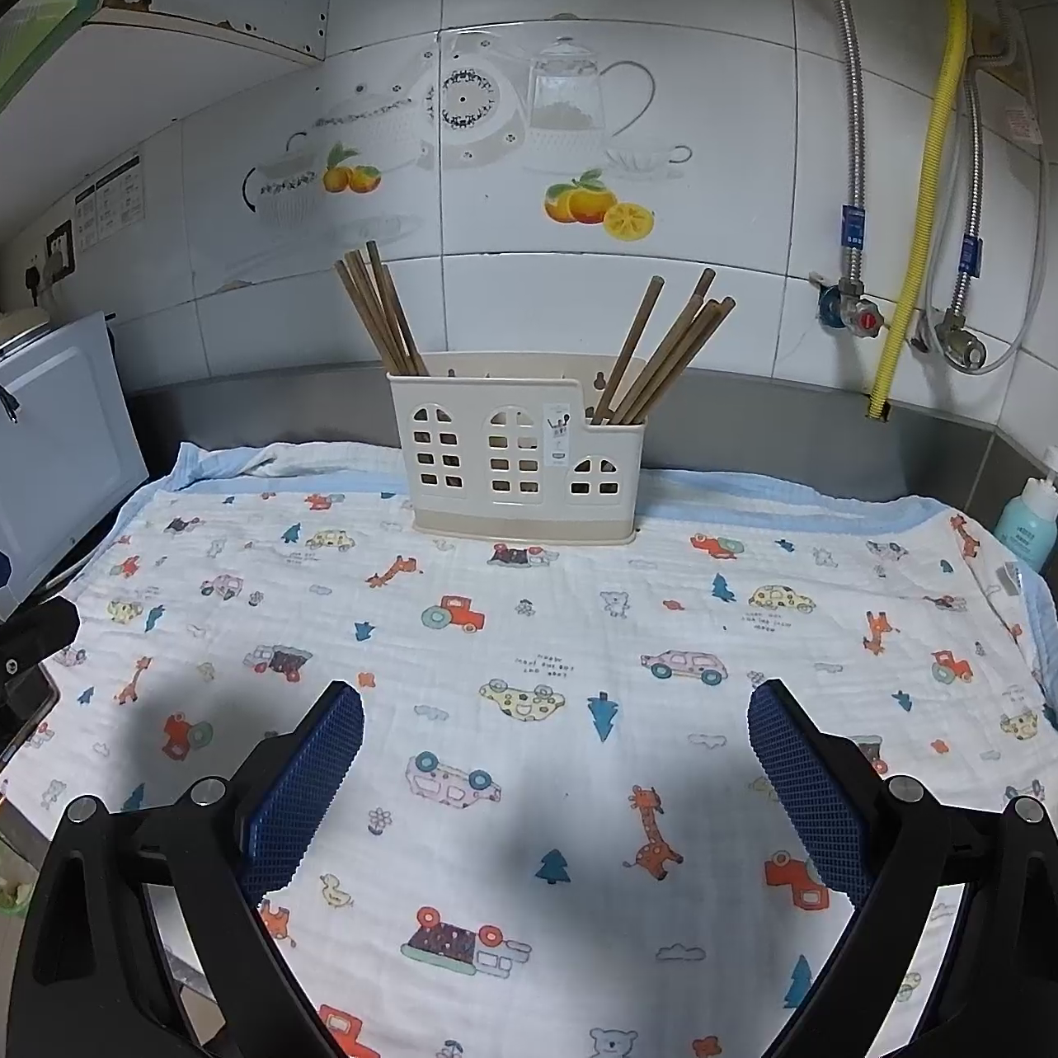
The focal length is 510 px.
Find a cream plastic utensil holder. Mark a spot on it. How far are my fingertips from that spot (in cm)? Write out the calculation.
Where the fingertips would meet: pixel (556, 687), depth: about 12.9 cm
Cream plastic utensil holder: pixel (505, 457), depth: about 37.9 cm
Forward = object depth - fingertip depth = 37.9 - 12.9 = 25.0 cm
Right of the fingertips: about -3.7 cm
Down from the fingertips: about -10.4 cm
Total distance = sqrt(forward^2 + right^2 + down^2) = sqrt(25.0^2 + (-3.7)^2 + (-10.4)^2) = 27.3 cm
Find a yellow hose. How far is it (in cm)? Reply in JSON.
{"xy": [908, 300], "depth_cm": 36.6}
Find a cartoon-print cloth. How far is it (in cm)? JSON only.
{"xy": [555, 847], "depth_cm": 22.1}
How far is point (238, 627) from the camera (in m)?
0.335
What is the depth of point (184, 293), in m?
0.446
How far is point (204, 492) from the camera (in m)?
0.498
